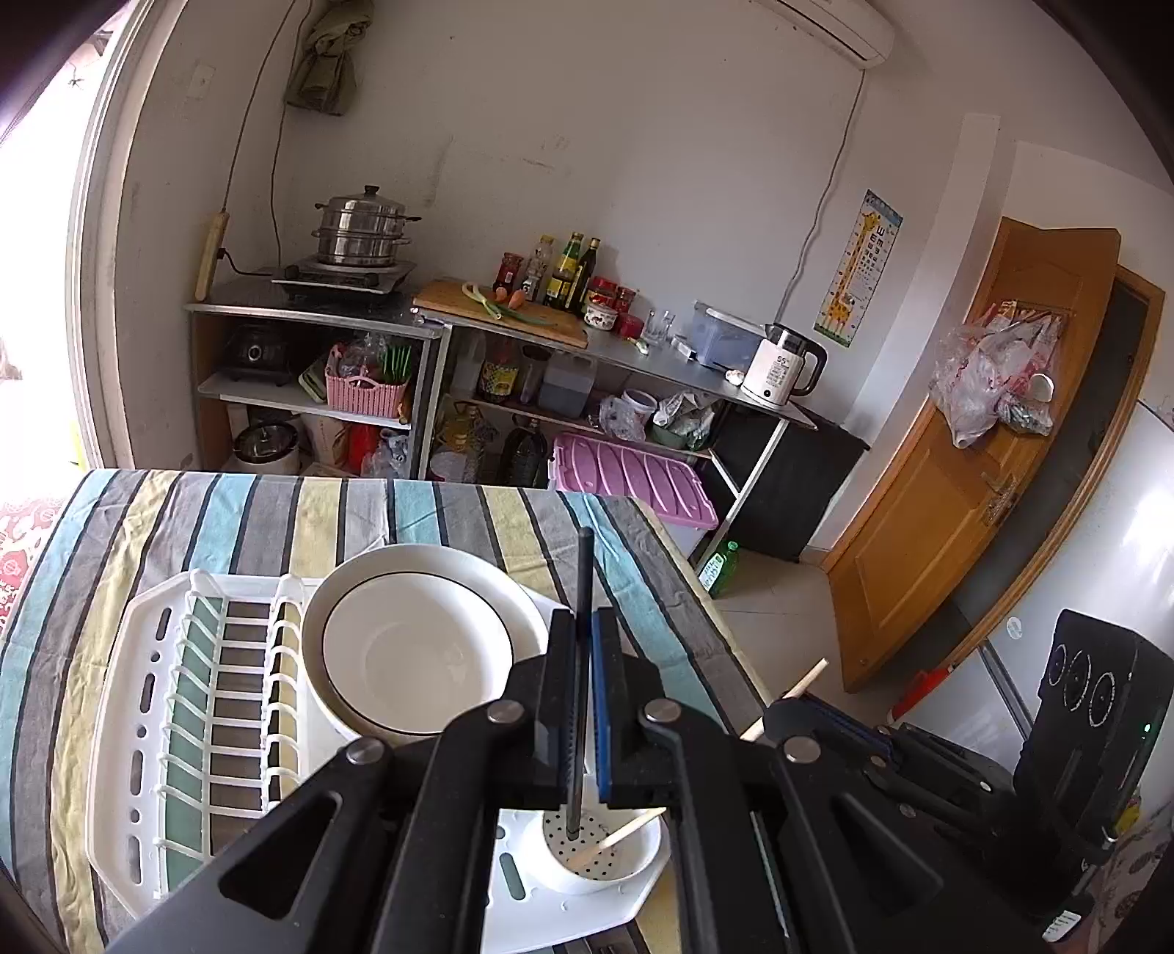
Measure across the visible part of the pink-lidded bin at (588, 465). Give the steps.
True size ≈ 59.4 cm
Edges: (554, 441), (716, 525)
Size in pixels = sqrt((716 - 554)^2 + (525 - 441)^2) = 182 px
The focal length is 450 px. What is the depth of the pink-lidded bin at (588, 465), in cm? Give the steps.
Depth = focal length * true size / size in pixels = 450 * 59.4 / 182 = 146.9 cm
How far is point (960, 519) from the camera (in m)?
1.125
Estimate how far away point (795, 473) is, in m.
1.731
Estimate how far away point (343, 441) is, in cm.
133.4
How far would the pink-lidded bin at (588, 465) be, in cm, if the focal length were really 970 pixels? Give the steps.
Depth = focal length * true size / size in pixels = 970 * 59.4 / 182 = 316.6 cm
